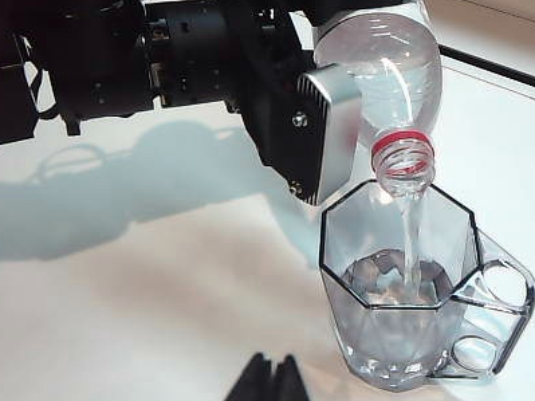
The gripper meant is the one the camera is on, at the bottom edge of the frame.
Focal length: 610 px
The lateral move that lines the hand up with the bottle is 3.1cm right.
